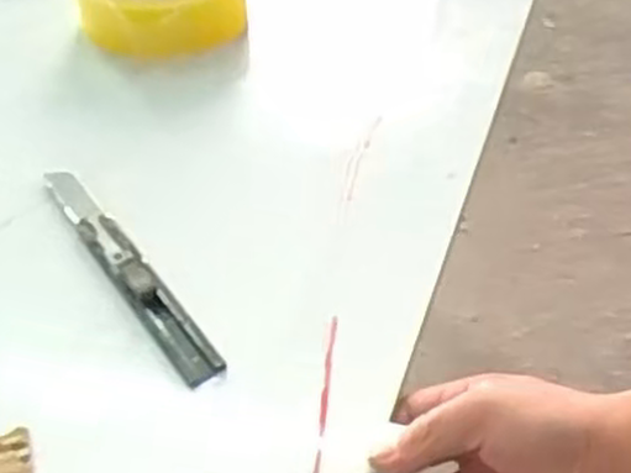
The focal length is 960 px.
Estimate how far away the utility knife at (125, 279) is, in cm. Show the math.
Edges: (54, 173), (210, 380)
Real span across the line of sight ≈ 14.5 cm
Apparent span = √((210 - 54)² + (380 - 173)²) = 259 px
Depth = focal length · real span / apparent span = 960 · 14.5 / 259 = 53.7 cm
